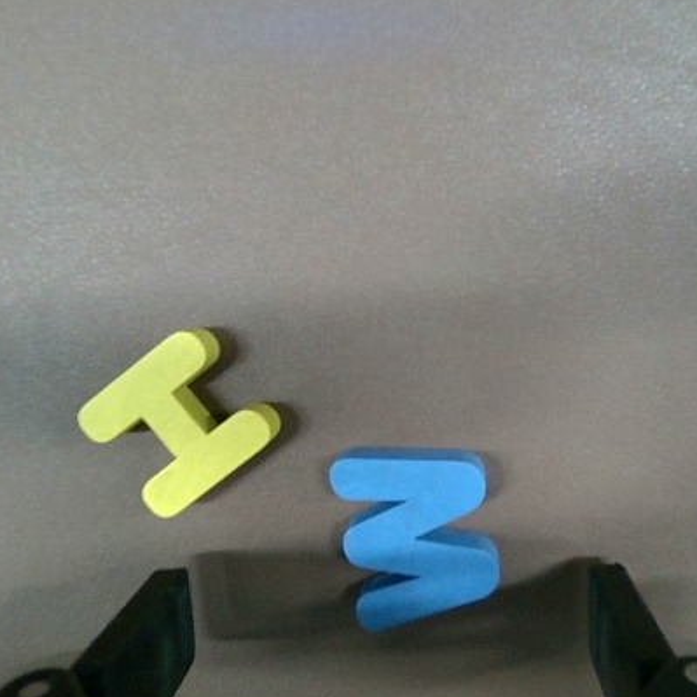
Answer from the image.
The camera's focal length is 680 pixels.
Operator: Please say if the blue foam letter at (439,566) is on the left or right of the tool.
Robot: Right.
